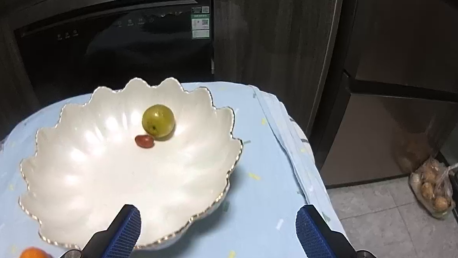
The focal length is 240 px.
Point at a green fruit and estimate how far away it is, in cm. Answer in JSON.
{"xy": [159, 122], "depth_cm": 33.0}
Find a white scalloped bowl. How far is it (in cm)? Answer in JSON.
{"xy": [88, 168], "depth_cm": 31.2}
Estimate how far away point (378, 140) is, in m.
0.669
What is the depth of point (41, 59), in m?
0.537
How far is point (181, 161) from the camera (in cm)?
32.3
